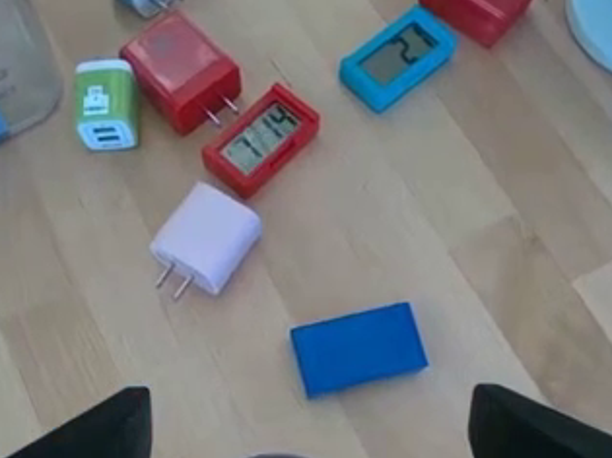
Is the blue block at x=360, y=348 under 4.6 centimeters wide?
=> Yes
Determine whether the red charger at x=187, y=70 is down or up from the blue block at x=360, y=348 in the image.
=> Up
Keeping the red charger where it is, which way must the blue block at x=360, y=348 be moved to reach it, right or left?
=> Left
is the red charger more than 10 centimeters across
=> No
